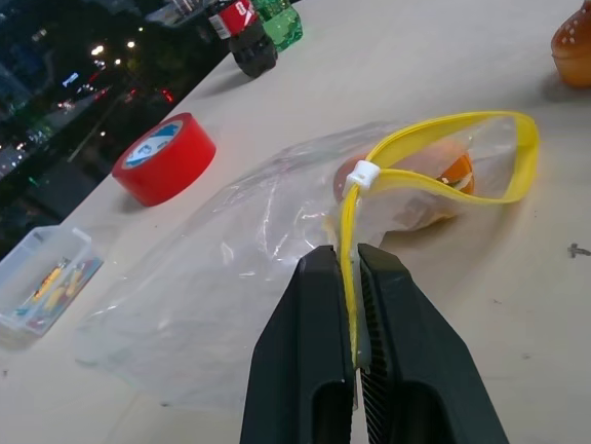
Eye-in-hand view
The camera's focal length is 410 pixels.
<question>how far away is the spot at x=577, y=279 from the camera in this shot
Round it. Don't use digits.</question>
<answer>Six inches.</answer>
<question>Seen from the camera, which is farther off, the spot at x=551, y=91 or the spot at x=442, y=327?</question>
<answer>The spot at x=551, y=91.</answer>
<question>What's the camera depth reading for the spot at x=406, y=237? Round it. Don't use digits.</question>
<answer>Eight inches.</answer>
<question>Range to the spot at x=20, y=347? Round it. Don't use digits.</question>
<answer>Fourteen inches.</answer>
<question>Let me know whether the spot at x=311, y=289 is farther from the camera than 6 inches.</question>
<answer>No.</answer>
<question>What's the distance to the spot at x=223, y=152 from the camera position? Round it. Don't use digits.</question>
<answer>Seventeen inches.</answer>
